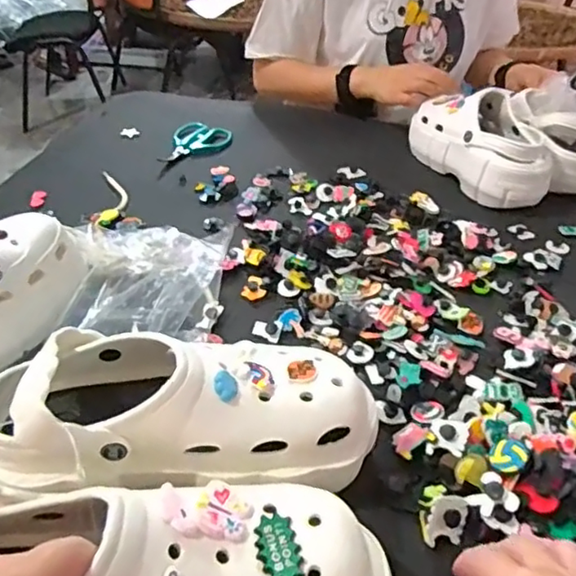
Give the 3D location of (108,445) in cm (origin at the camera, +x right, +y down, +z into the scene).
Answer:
(-10.8, 9.3, 36.1)

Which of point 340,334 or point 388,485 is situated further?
point 340,334

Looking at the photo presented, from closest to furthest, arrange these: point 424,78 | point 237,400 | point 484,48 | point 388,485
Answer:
point 237,400, point 388,485, point 424,78, point 484,48

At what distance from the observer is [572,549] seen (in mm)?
343

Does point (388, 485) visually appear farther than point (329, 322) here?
No

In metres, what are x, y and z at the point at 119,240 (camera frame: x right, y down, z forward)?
(-0.177, -0.052, 0.610)

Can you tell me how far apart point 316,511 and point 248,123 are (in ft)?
2.35

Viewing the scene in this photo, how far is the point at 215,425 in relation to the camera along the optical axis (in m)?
0.38

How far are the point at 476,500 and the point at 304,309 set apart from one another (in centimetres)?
23.1

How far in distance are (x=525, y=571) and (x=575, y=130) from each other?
65.8 centimetres

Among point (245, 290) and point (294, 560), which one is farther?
point (245, 290)

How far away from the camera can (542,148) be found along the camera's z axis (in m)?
0.73

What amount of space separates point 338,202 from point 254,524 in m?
0.49

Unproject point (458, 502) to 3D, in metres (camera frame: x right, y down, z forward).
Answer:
(0.113, 0.140, 0.412)

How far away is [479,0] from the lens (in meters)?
1.01

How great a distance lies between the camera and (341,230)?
661 mm

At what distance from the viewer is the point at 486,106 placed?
82.2 cm

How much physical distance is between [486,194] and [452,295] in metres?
0.21

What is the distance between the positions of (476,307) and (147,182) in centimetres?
44.2

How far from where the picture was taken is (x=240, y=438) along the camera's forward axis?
382mm

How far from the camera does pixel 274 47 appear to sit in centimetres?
100.3

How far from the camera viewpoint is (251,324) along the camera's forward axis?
56.7 centimetres

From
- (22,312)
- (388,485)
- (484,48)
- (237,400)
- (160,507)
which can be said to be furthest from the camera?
(484,48)
